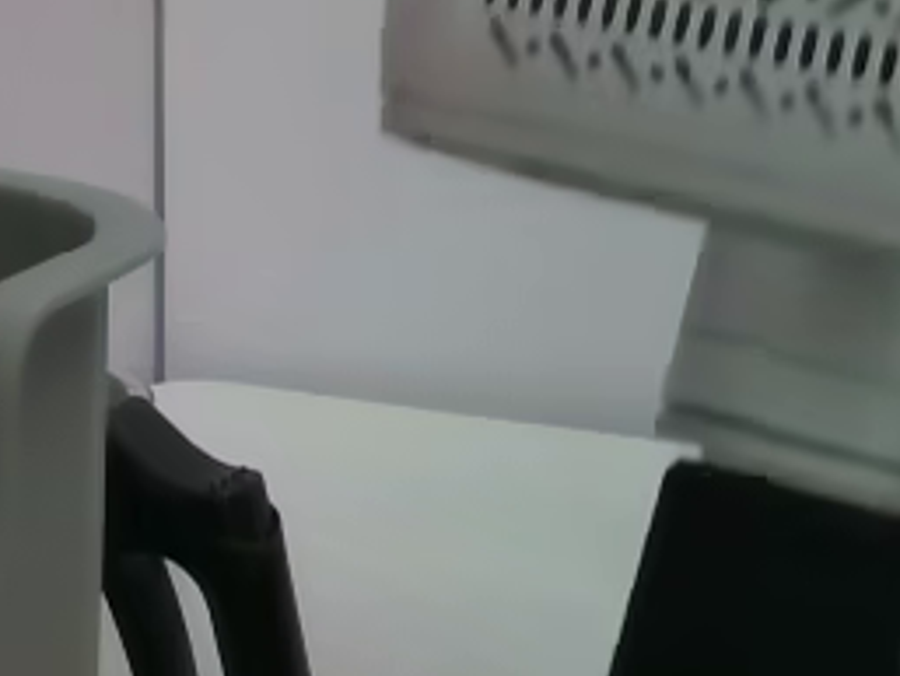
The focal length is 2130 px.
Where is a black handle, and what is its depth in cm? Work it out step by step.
Location: (187, 509)
Edges: (127, 651), (299, 616)
Span in pixels = √((299 - 127)² + (651 - 616)²) = 176 px
Actual span ≈ 4.0 cm
Distance = focal length · actual span / span in pixels = 2130 · 4.0 / 176 = 48.4 cm
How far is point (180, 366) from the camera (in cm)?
89.6
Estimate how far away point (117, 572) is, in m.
0.458
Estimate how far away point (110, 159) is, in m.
0.859
